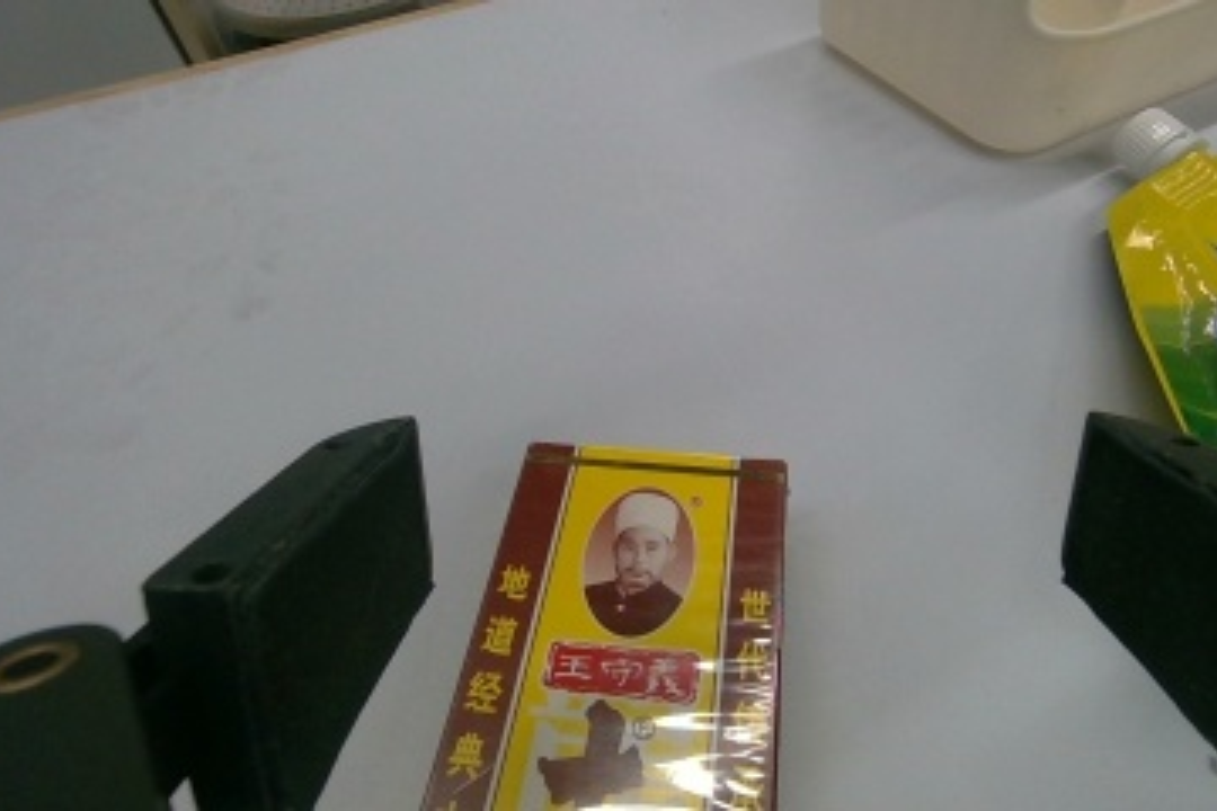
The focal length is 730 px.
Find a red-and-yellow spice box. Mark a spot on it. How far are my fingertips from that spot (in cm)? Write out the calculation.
Where the fingertips would meet: at (736, 447), depth ≈ 11.2 cm
Red-and-yellow spice box: at (630, 653), depth ≈ 13.4 cm
Forward = object depth - fingertip depth = 13.4 - 11.2 = 2.2 cm
Right of the fingertips ≈ -1.7 cm
Down from the fingertips ≈ 3.9 cm
Distance = √(forward² + right² + down²) = √(2.2² + (-1.7)² + 3.9²) = 4.8 cm
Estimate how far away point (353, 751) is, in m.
0.147
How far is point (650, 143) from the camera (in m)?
0.285
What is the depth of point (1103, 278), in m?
0.227
